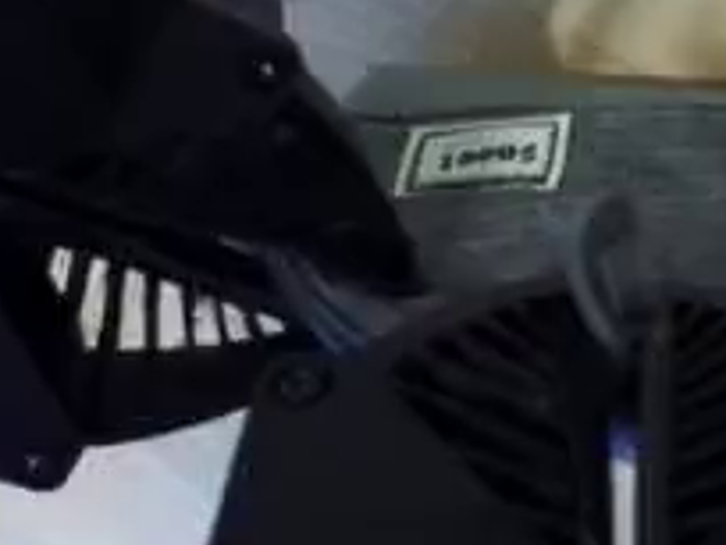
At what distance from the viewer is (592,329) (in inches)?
6.49

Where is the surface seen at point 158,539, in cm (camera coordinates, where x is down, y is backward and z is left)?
(7.4, -38.9, 5.5)

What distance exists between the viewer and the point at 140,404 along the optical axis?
9.29 inches

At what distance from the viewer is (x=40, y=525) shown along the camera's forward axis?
402mm

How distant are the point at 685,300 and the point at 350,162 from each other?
77mm

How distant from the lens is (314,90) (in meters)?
0.216

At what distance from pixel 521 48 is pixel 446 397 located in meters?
0.173

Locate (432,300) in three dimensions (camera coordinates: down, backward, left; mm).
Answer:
(5, -242, -13)

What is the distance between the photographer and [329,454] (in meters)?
0.140

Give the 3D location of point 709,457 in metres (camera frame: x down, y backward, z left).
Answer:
(0.020, -0.137, -0.037)

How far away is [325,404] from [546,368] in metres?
0.029

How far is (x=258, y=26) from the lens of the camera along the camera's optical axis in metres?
0.203

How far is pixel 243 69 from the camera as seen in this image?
205 mm

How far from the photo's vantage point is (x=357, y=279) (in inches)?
9.46

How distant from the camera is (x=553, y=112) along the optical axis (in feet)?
0.873

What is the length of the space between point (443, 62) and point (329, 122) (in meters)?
0.110
